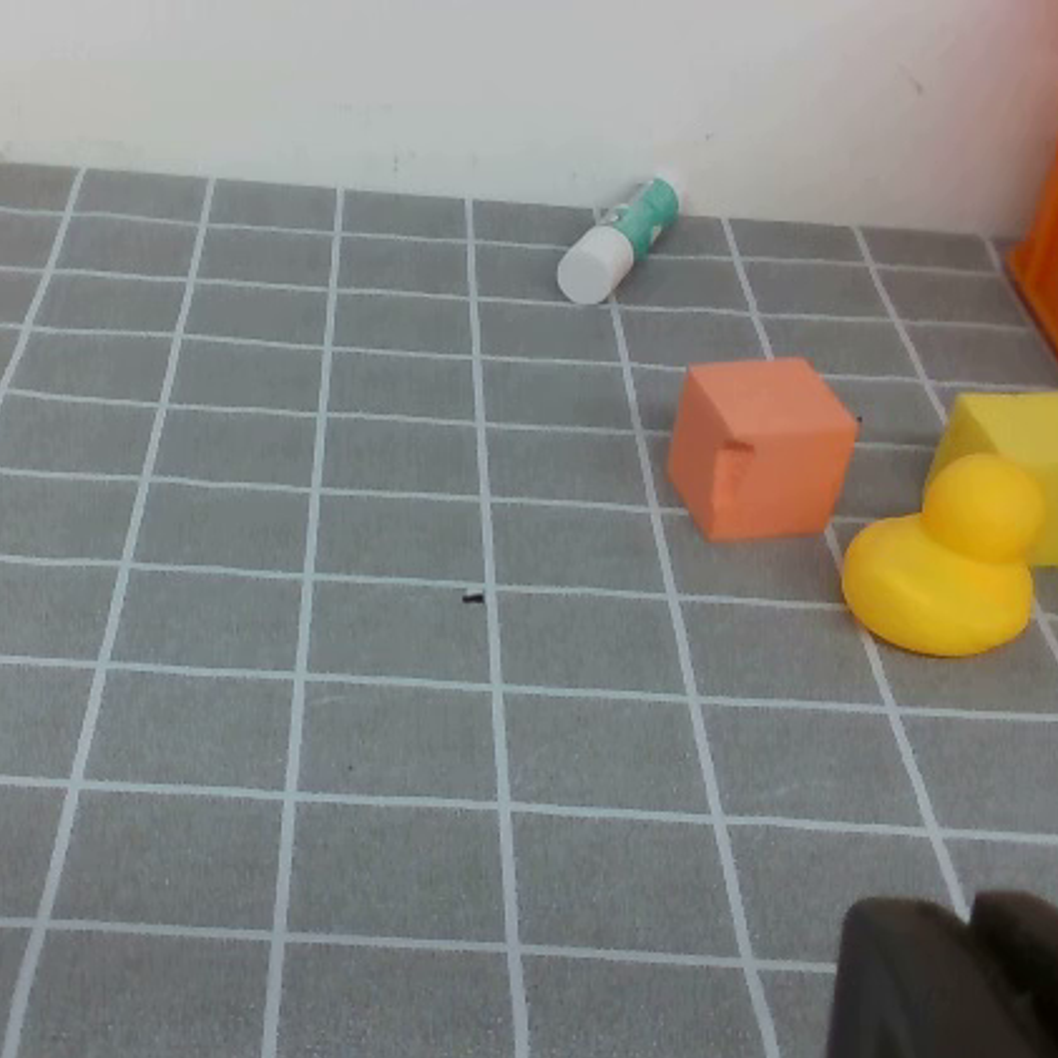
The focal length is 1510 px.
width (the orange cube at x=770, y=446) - 6 cm
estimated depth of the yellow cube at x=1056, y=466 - 44 cm
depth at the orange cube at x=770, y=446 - 46 cm
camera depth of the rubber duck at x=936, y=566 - 42 cm
